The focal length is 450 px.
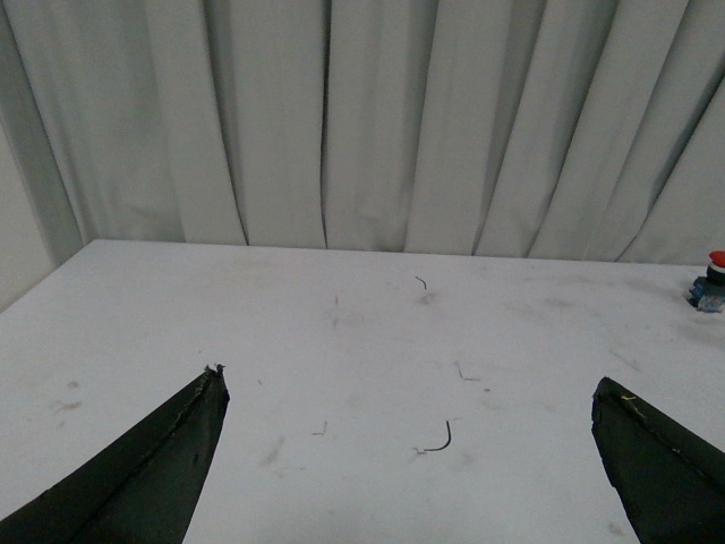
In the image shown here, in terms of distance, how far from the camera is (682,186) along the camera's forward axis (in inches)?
24.24

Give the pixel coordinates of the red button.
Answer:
(711,280)

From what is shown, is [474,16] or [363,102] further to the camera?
[363,102]

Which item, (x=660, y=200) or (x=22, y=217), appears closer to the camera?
(x=22, y=217)

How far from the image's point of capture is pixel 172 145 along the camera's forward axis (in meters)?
0.596

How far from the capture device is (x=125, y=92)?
0.572 meters

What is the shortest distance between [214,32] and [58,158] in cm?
28.4

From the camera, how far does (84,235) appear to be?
69.1 centimetres

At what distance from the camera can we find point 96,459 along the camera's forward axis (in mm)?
70

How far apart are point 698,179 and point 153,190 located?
0.767m

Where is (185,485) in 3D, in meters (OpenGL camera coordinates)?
(-0.033, -0.038, -0.083)

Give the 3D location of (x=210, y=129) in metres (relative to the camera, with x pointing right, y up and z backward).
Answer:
(-0.198, 0.193, -0.583)

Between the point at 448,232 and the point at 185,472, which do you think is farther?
the point at 448,232

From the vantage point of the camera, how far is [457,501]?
356 millimetres

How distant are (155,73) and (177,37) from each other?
0.052 m

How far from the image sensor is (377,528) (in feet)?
1.097

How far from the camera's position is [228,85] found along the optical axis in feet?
1.846

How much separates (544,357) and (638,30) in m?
0.380
